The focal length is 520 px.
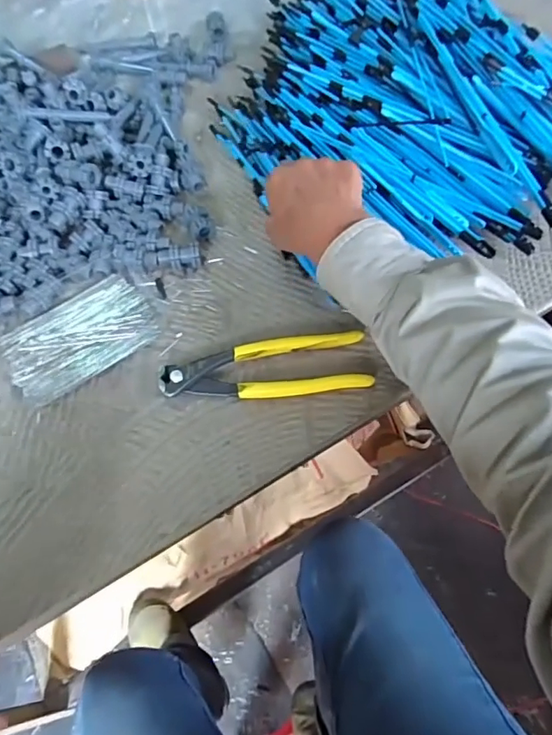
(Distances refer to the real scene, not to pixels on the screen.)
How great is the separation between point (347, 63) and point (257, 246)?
209mm

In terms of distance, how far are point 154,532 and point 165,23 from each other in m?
0.700

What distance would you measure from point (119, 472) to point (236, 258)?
8.62 inches

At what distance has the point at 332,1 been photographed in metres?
0.554

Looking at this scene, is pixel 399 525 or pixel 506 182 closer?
pixel 506 182

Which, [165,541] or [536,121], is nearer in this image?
[165,541]

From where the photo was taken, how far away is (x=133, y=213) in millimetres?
490

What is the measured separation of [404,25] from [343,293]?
1.054ft

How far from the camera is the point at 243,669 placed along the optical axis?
37.73 inches

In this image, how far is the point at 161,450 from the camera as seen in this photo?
1.307 feet

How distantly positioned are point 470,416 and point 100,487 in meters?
0.264

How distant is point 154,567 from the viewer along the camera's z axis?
88.9 centimetres

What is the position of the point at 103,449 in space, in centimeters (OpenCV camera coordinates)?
(-13.3, 6.4, 40.2)

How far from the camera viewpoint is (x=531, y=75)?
474mm

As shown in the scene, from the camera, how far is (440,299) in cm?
31.5

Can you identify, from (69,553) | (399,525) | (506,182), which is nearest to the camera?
(69,553)

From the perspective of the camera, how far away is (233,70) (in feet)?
1.973

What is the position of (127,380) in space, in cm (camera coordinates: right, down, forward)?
(-12.2, 1.1, 42.8)

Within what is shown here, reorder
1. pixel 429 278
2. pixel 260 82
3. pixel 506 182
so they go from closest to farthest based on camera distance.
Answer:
pixel 429 278 < pixel 506 182 < pixel 260 82

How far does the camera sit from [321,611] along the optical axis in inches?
22.84

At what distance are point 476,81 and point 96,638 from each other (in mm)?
947

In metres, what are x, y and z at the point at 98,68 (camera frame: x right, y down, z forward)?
(-0.207, -0.350, 0.611)

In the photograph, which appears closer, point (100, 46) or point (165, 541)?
point (165, 541)
